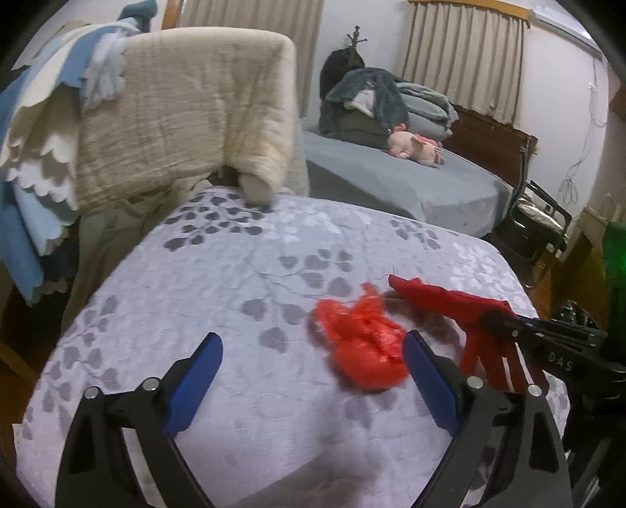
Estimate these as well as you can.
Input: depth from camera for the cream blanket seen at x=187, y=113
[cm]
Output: 27.3 cm
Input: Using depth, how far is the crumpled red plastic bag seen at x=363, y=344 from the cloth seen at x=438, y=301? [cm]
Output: 9.6 cm
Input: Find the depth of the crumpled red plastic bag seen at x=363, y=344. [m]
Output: 0.155 m
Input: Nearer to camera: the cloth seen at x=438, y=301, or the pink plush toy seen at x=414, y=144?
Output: the cloth
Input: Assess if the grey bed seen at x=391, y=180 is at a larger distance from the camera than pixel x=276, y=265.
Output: yes
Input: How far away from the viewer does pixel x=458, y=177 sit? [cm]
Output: 104.8 cm
